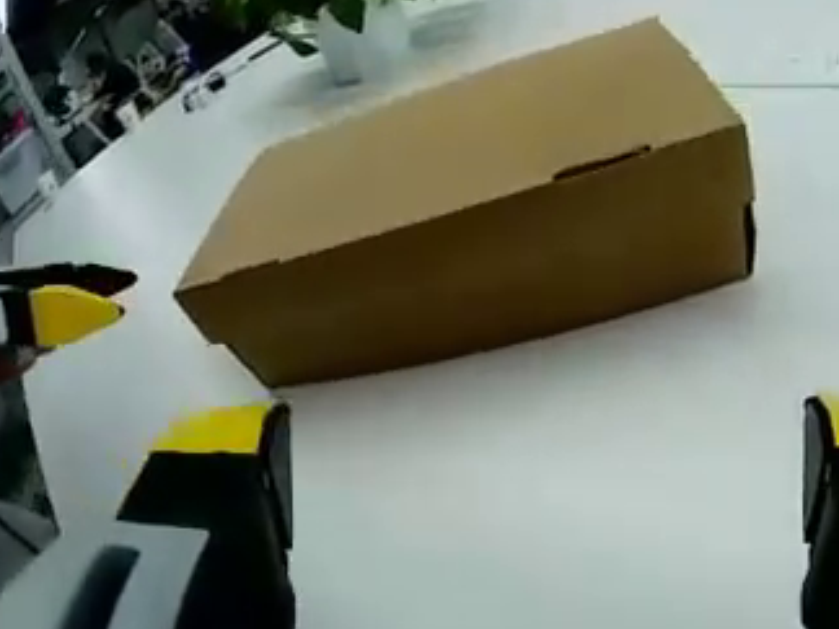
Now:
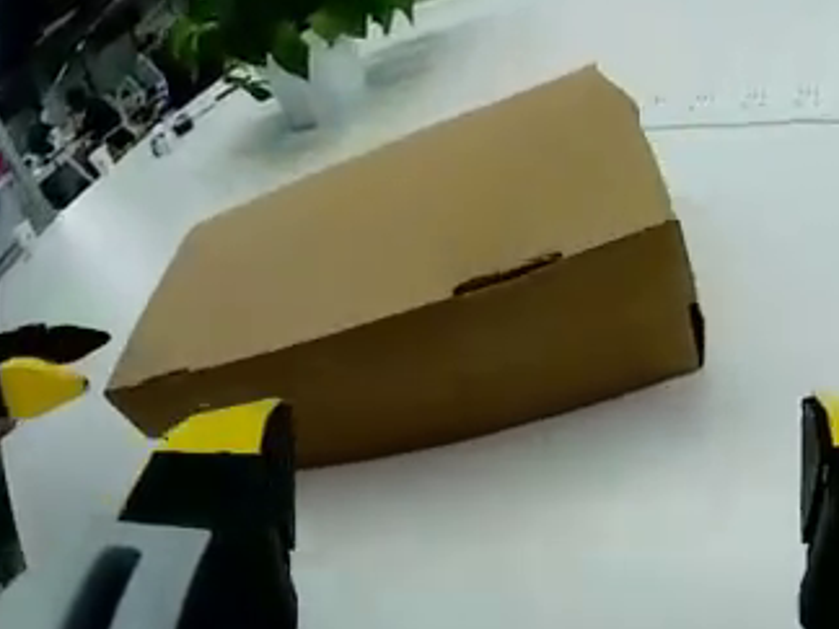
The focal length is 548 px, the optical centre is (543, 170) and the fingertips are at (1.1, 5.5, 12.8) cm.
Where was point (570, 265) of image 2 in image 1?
[654, 158]
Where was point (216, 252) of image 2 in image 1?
[292, 165]
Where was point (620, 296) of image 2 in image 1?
[689, 193]
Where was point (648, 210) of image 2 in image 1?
[715, 120]
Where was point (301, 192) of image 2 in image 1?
[366, 121]
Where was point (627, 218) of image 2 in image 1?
[701, 124]
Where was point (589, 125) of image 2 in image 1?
[651, 62]
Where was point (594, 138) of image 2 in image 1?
[657, 72]
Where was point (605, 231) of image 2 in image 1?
[680, 133]
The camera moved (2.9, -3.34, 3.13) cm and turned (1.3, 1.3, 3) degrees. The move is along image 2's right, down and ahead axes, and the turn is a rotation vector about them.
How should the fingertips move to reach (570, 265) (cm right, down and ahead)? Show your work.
Same point in image 1: (654, 158)
Lens distortion: small
Corrected for the turn = (654, 158) rotated by (-1.3, -1.3, -3) degrees = (641, 165)
Shift in y = 165 - 265 = -100 px
Pixels from centre = 165 - 170 = -5 px
Depth = (focal length * move down - pixels from centre * move ahead) / shift = (548 * (-3.34) - (-5) * 3.13) / (-100) = (-1830.32 - (-15.65)) / (-100) = -1814.67 / (-100) = 18.1 cm
Right of the camera = (x - centre x) * depth / focal length = (570 - 543) * 18.1 / 548 = 0.9 cm
Down from the camera = (y - centre y) * depth / focal length = (265 - 170) * 18.1 / 548 = 3.1 cm
Offset = (right, down, depth) - fingertips = (0.9, 3.1, 18.1) - (1.1, 5.5, 12.8) = (-0.2, -2.4, 5.3) cm
Would the fingertips close on that exact spot? no
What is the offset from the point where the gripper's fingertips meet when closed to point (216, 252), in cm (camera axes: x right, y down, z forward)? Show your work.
Same point in image 1: (292, 165)
Lens distortion: too large to triangulate
Estimated depth ≈ 28.3 cm
Right of the camera ≈ -19.6 cm
Down from the camera ≈ 4.9 cm
Offset = (right, down, depth) - fingertips = (-19.6, 4.9, 28.3) - (1.1, 5.5, 12.8) = (-20.7, -0.6, 15.5) cm
Would the fingertips close on that exact spot? no
